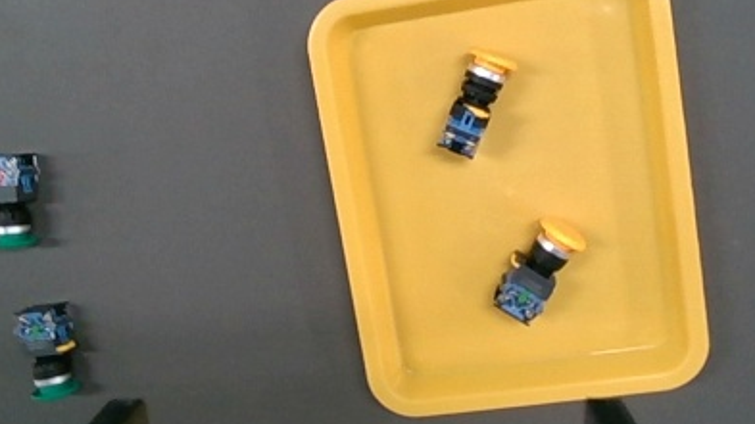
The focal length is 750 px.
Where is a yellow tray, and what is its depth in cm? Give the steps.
Pixel: (584, 137)
Endpoints: (336, 210), (688, 163)
Size in pixels = √((688 - 336)² + (210 - 163)²) = 355 px
True size ≈ 26.7 cm
Distance from the camera = focal length · true size / size in pixels = 750 · 26.7 / 355 = 56.4 cm
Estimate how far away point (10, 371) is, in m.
0.655
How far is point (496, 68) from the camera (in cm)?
54.7
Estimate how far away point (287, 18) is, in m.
0.585
